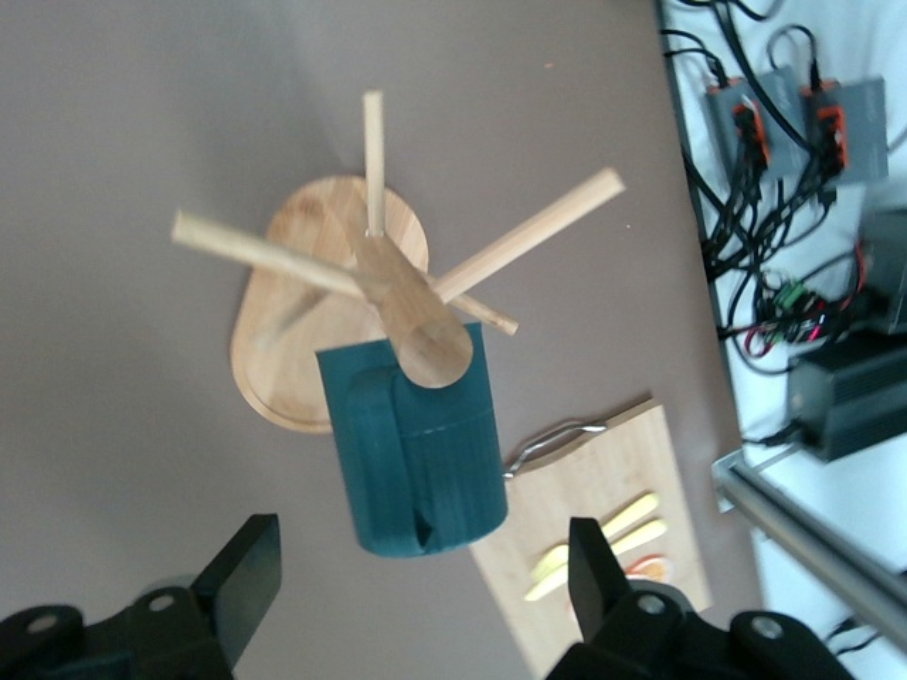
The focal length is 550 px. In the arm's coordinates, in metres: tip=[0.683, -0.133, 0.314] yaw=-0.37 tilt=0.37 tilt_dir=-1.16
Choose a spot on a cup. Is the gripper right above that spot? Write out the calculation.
Cup: pixel (417, 446)
Where the gripper would land: (393, 459)
Gap right in the image: about 0.009 m
Gap up in the image: about 0.004 m
Image right, in the arm's axes = (cos(yaw), sin(yaw)) = (cos(-0.37), sin(-0.37)) = (0.932, -0.362)
Image up, in the arm's axes = (-sin(yaw), cos(yaw)) = (0.362, 0.932)
Move = gap right * image right + gap up * image up = 0.009 * (0.932, -0.362) + 0.004 * (0.362, 0.932) = (0.010, 0.000) m
Goal = tip + move = (0.683, -0.133) + (0.010, 0.000) = (0.693, -0.133) m
Distance to move = sqrt(0.010^2 + 0.000^2) = 0.010 m
Lined up (within 0.02 m)? 0.010 < 0.02, so yes
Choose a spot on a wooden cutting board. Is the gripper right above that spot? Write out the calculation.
Wooden cutting board: pixel (603, 471)
Where the gripper would land: (393, 459)
Gap right in the image: about 0.249 m
Gap up in the image: about -0.207 m
Image right, in the arm's axes = (cos(yaw), sin(yaw)) = (cos(-0.37), sin(-0.37)) = (0.932, -0.362)
Image up, in the arm's axes = (-sin(yaw), cos(yaw)) = (0.362, 0.932)
Move = gap right * image right + gap up * image up = 0.249 * (0.932, -0.362) + (-0.207) * (0.362, 0.932) = (0.157, -0.283) m
Goal = tip + move = (0.683, -0.133) + (0.157, -0.283) = (0.840, -0.416) m
Distance to move = sqrt(0.157^2 + (-0.283)^2) = 0.324 m
Lined up (within 0.02 m)? 0.324 >= 0.02, so no
